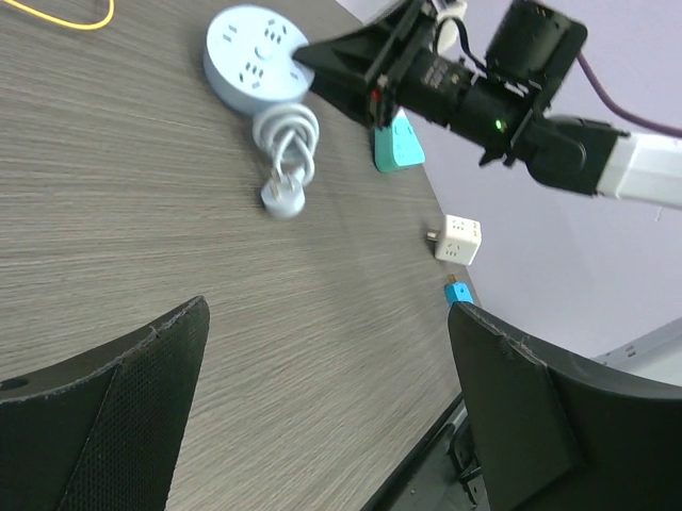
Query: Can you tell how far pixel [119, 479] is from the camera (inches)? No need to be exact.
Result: 3
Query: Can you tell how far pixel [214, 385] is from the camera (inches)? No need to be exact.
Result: 10
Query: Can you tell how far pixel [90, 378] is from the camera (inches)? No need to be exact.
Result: 3
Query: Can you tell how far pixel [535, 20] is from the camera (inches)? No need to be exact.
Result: 13
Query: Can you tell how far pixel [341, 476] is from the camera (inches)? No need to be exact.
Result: 13
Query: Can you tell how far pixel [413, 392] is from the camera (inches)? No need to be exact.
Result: 18
